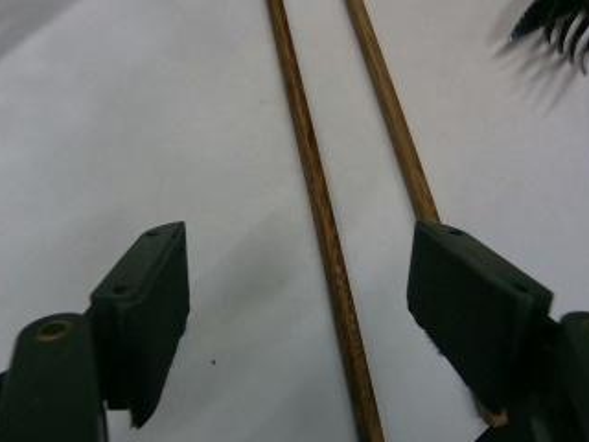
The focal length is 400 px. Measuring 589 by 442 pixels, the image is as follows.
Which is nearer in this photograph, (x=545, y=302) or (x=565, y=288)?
(x=545, y=302)

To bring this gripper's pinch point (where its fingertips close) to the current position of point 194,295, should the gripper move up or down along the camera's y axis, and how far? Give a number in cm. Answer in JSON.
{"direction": "down", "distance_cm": 1.8}

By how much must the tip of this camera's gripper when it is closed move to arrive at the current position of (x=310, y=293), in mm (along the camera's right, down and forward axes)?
(4, 18, 29)

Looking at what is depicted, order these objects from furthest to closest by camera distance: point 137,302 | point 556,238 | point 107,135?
point 556,238, point 107,135, point 137,302

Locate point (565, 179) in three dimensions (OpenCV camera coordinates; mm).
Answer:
(106, -16, 163)

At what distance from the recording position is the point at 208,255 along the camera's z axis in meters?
0.139

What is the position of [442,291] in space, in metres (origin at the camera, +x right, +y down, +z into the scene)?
(0.032, 0.015, 0.088)

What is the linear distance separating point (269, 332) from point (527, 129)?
12.7 centimetres

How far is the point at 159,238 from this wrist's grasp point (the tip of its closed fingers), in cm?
4.2

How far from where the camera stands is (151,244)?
0.084 meters

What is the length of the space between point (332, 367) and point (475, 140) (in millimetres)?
102

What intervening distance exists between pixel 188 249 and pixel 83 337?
0.258ft

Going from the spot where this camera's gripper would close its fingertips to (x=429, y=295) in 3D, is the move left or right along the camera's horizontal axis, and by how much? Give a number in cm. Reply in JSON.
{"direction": "right", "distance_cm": 2.9}

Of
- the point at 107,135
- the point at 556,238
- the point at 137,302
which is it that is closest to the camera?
the point at 137,302

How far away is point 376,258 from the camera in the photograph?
148 mm

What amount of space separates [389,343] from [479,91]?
0.104 meters

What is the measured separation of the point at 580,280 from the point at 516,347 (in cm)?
11.4

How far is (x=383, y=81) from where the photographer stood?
0.509 ft

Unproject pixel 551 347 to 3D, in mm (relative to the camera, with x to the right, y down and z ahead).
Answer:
(42, 21, 68)

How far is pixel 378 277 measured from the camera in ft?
0.482

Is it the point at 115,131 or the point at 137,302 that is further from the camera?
the point at 115,131

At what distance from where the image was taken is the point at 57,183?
5.26 inches

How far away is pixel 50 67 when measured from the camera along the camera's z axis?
0.138 m

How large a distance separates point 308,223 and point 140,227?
0.194 ft

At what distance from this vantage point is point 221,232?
0.460 ft

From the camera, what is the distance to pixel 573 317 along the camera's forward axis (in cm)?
6.9

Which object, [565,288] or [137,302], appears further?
[565,288]
